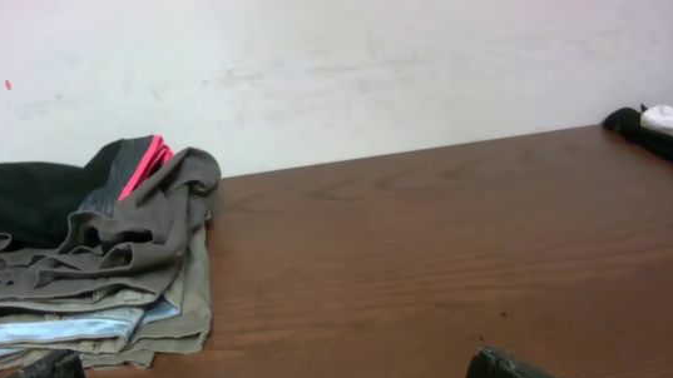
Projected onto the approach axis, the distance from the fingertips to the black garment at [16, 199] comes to 29.7 cm.
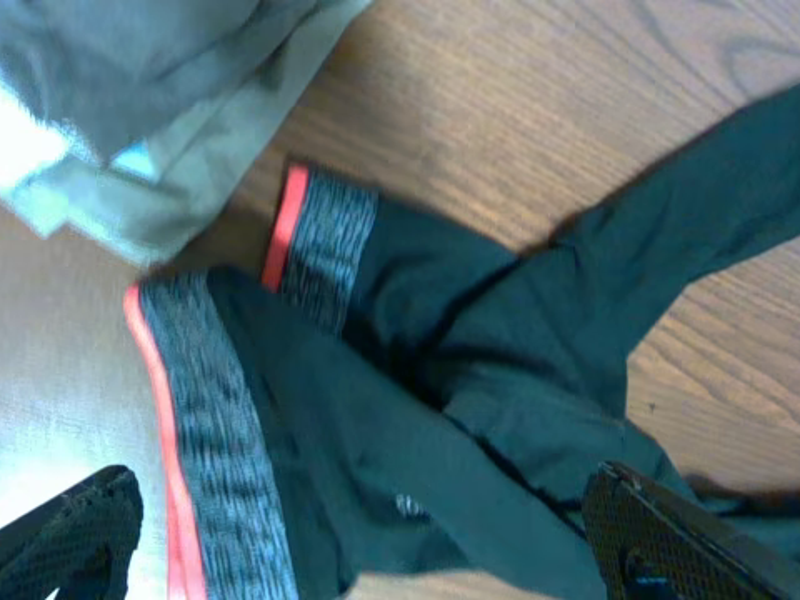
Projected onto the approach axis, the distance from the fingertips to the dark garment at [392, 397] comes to 11.5 cm.
